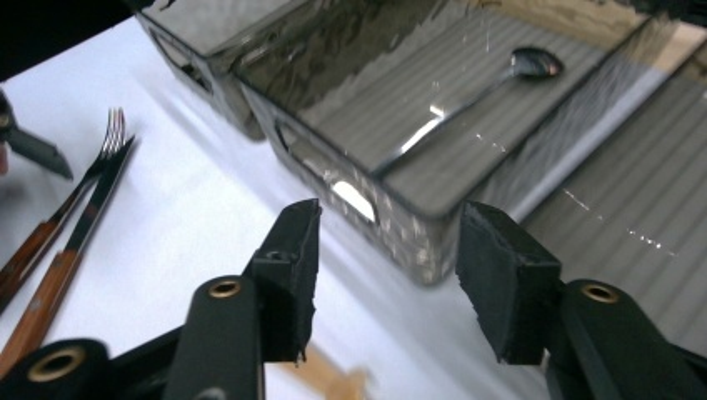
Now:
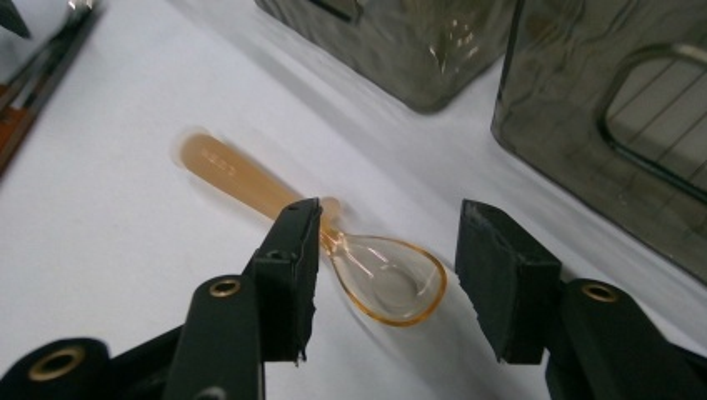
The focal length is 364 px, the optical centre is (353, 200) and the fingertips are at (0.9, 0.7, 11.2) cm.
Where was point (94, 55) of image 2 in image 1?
[131, 192]
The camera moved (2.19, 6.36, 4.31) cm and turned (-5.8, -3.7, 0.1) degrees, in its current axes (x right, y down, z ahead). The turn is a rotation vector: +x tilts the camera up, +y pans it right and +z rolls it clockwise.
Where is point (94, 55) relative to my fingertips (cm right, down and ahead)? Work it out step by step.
In image 1: (131, 192)
Lens distortion: small
Without the rotation = (131, 192) rotated by (5.8, 3.7, -0.1) degrees = (161, 156)
Shift in y = 156 − 55 = 101 px
Pixels from centre = 156 − 200 = -44 px
Depth = (focal length × move down − pixels from centre × move ahead) ÷ shift = (364 × 6.36 − (-44) × 4.31) ÷ 101 = (2315.04 − (-189.64)) ÷ 101 = 2504.68 ÷ 101 = 24.8 cm
Right of the camera ≈ -17.8 cm
Down from the camera ≈ -10.0 cm
Offset = (right, down, depth) − fingertips = (-17.8, -10.0, 24.8) − (0.9, 0.7, 11.2) = (-18.7, -10.7, 13.6) cm
Between the fingers? no
